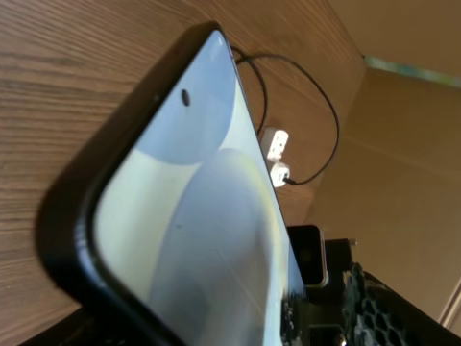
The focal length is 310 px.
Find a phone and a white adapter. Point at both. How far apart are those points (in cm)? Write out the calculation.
Phone: pixel (162, 241), depth ~ 5.6 cm
White adapter: pixel (276, 137), depth ~ 58.2 cm
Offset across the image ~ 9.5 cm
Depth offset = 58.2 - 5.6 = 52.6 cm
Distance = sqrt(offset across the image**2 + depth offset**2) = sqrt(9.5**2 + 52.6**2) = 53.5 cm
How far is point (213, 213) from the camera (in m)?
0.08
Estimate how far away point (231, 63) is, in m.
0.09
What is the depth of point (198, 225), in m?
0.07
